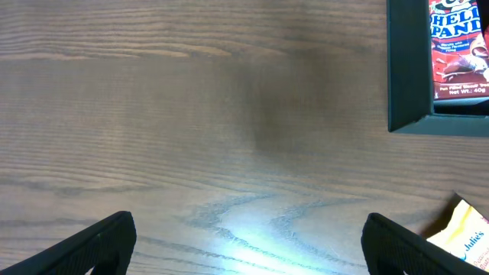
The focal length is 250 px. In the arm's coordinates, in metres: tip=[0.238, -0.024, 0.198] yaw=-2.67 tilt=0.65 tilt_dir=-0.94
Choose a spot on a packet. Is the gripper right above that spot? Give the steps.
Packet: at (462, 239)
Spot straight below the gripper: (266, 197)
Error right in the picture ≈ 0.198 m
Error up in the picture ≈ -0.038 m
Picture right, in the arm's axes = (cos(yaw), sin(yaw)) = (cos(-2.67), sin(-2.67)) = (-0.891, -0.454)
Picture up, in the arm's axes = (-sin(yaw), cos(yaw)) = (0.454, -0.891)
Move = error right × picture right + error up × picture up = 0.198 × (-0.891, -0.454) + (-0.038) × (0.454, -0.891) = (-0.194, -0.056) m
Target = tip + move = (0.238, -0.024) + (-0.194, -0.056) = (0.044, -0.080) m
Distance to move = √((-0.194)² + (-0.056)²) = 0.202 m
Lined up (within 0.02 m)? 0.202 ≥ 0.02, so no
